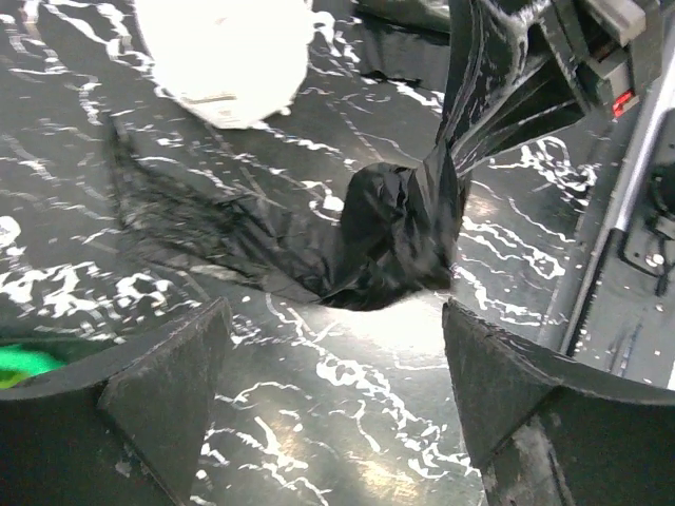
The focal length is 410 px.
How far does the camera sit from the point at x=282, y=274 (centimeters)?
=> 38.4 cm
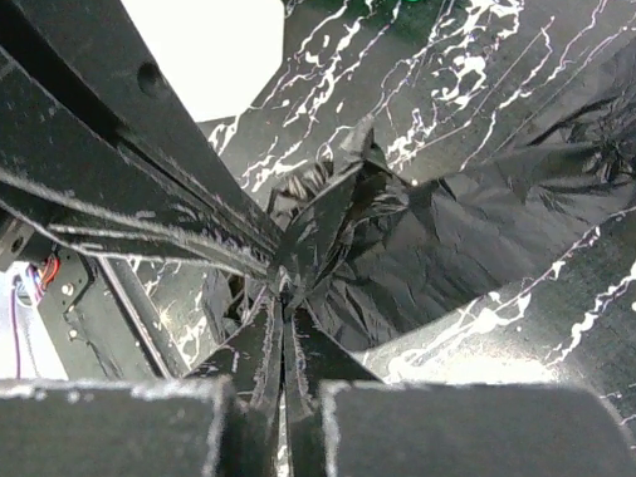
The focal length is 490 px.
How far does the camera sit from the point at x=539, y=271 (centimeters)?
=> 35.8 cm
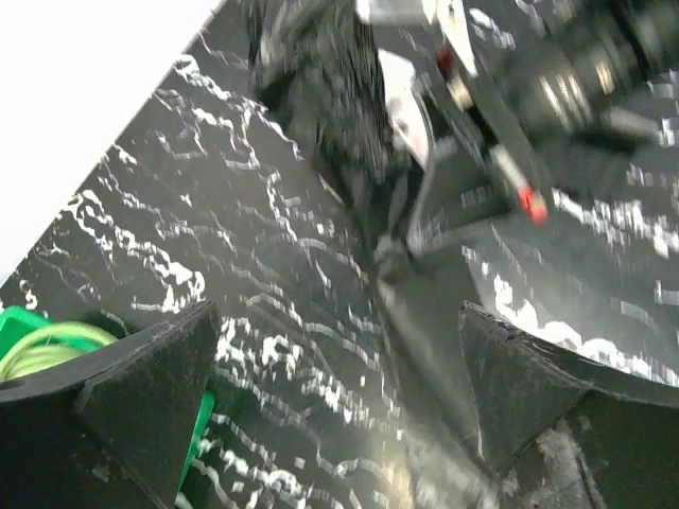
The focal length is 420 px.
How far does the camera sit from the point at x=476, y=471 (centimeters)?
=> 38.2 cm
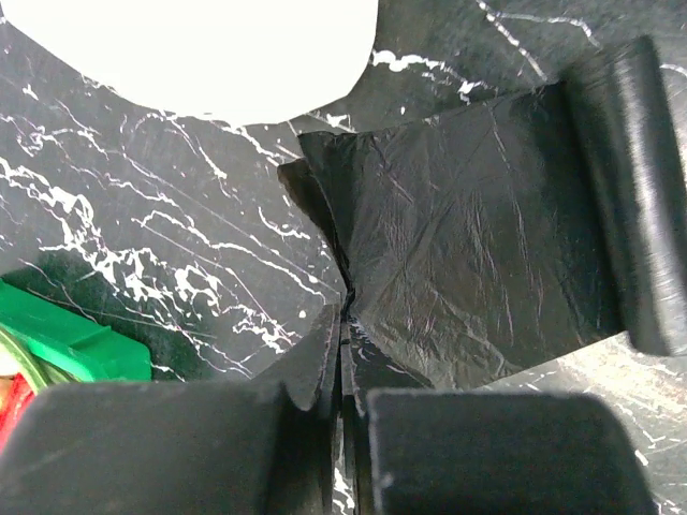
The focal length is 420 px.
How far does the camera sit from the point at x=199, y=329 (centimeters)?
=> 32.2 cm
